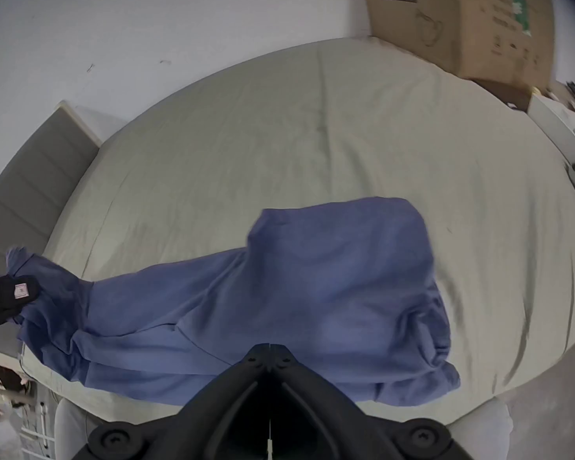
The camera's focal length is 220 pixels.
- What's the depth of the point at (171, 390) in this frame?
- I'd estimate 18 cm.
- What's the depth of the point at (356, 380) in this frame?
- I'd estimate 14 cm.
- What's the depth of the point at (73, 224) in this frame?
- I'd estimate 47 cm.
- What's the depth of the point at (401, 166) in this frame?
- I'd estimate 26 cm.
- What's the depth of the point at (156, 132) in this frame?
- I'd estimate 58 cm.
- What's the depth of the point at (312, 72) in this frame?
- I'd estimate 51 cm.
